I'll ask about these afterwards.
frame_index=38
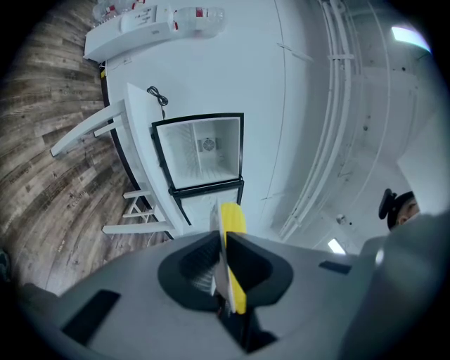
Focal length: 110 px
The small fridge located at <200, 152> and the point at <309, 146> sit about 194 cm from each other.
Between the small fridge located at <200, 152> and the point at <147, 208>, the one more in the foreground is the small fridge located at <200, 152>.
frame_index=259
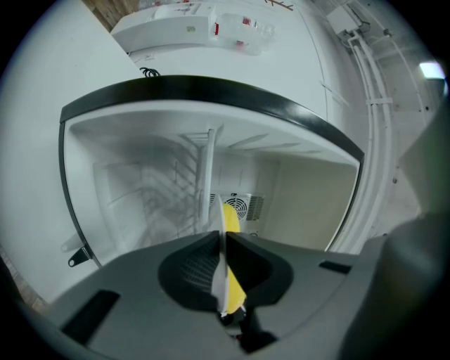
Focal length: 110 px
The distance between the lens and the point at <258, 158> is 29 cm.
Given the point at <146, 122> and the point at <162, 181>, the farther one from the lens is the point at <162, 181>.
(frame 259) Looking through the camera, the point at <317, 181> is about 18 cm away.
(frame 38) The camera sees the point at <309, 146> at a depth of 158 cm.
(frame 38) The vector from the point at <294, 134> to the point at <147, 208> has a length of 246 cm.
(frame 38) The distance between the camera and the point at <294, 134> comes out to 140 cm.
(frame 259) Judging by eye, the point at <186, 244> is 7 cm from the camera.
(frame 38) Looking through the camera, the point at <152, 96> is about 45 cm away.
